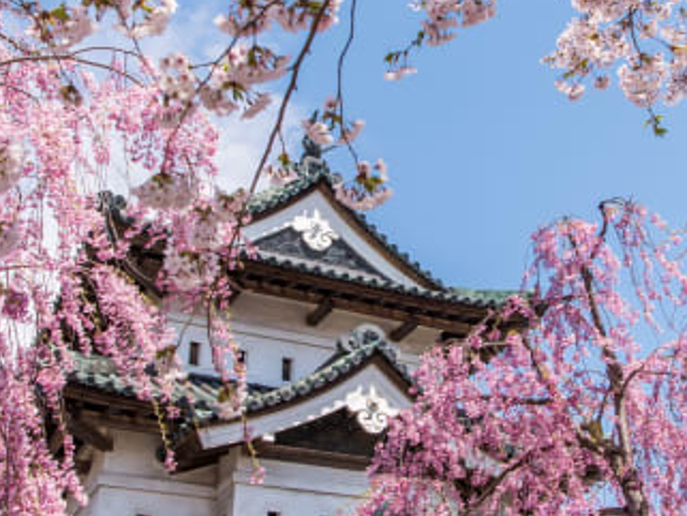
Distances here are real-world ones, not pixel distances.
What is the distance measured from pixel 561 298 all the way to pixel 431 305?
4270mm

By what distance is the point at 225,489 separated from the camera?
954cm

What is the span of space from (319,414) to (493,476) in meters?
2.53

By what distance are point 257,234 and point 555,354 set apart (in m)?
5.14

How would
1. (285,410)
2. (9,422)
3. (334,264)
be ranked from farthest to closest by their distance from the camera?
1. (334,264)
2. (285,410)
3. (9,422)

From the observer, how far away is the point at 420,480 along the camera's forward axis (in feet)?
23.6

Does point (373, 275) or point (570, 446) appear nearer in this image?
point (570, 446)

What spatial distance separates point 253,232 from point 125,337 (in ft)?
16.4

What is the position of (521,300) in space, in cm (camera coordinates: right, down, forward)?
(147, 35, 773)

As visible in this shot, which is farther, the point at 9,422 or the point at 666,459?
the point at 666,459

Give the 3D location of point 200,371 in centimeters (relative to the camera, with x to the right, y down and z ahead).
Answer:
(-158, 127, 1084)

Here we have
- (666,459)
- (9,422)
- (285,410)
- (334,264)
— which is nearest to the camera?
(9,422)

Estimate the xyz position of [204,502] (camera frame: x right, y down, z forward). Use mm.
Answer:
(-1382, 2466, 9749)

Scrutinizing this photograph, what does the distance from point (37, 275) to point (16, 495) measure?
1.18 meters

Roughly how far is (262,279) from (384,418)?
2757mm

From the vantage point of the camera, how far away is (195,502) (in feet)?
31.9

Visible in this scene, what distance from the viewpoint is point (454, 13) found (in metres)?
3.74

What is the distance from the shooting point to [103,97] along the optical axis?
21.8 feet

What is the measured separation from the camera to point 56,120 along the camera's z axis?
561cm

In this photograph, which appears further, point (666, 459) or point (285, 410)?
point (285, 410)

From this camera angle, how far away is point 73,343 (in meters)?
10.8

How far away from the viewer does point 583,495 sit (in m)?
7.03

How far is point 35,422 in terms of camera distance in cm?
522
